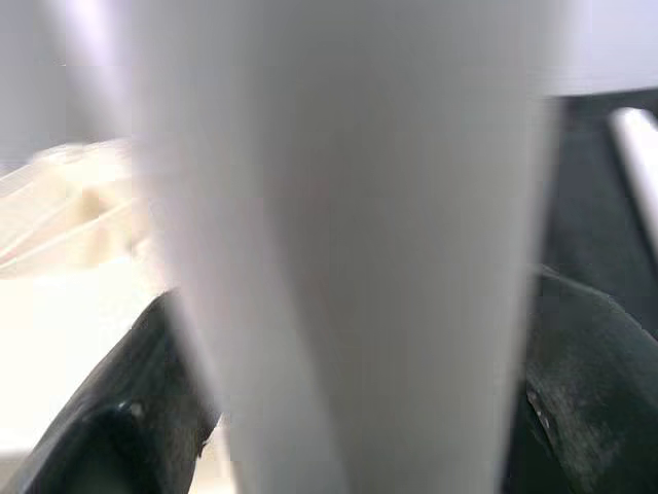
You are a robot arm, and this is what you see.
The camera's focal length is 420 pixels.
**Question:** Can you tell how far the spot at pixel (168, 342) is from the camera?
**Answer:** I'd say 66 mm.

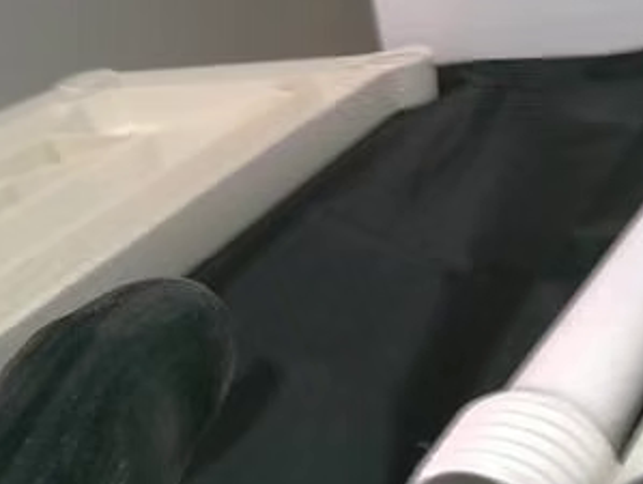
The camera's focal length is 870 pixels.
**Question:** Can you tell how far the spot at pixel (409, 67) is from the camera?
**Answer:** I'd say 647 mm.

